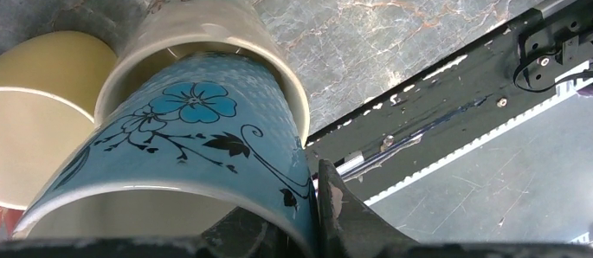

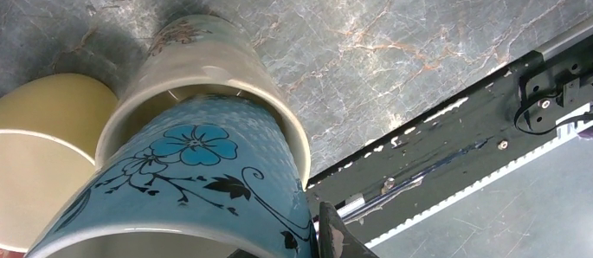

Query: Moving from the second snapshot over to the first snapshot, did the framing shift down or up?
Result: Down
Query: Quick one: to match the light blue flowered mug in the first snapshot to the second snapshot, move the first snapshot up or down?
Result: Down
